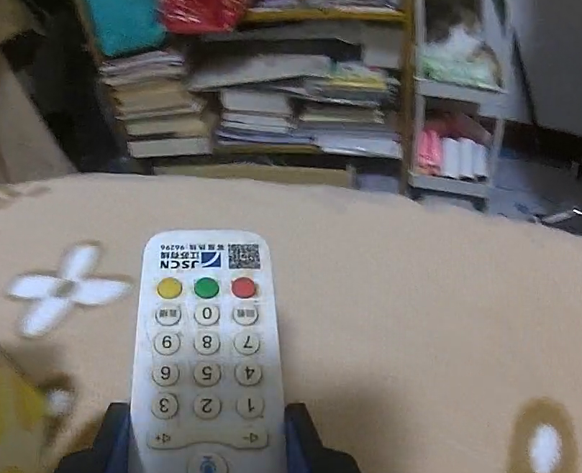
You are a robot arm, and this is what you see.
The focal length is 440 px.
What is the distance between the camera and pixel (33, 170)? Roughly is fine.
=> It's about 98 cm away.
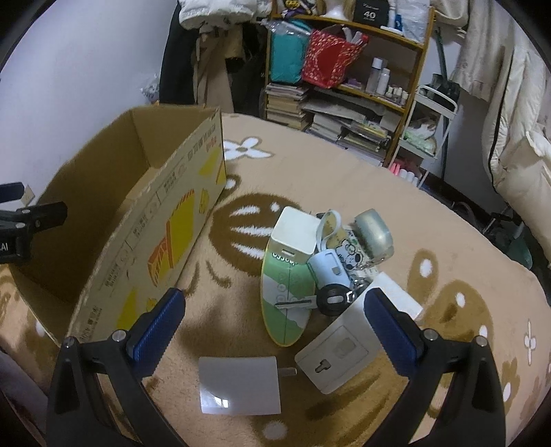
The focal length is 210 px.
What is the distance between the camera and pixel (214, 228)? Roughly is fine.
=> It's about 24 cm away.
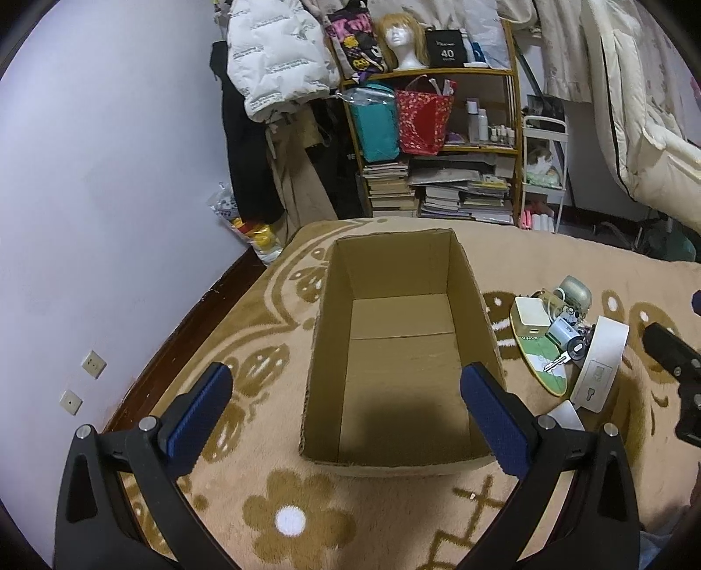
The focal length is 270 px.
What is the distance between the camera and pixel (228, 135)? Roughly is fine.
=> It's about 89 cm away.
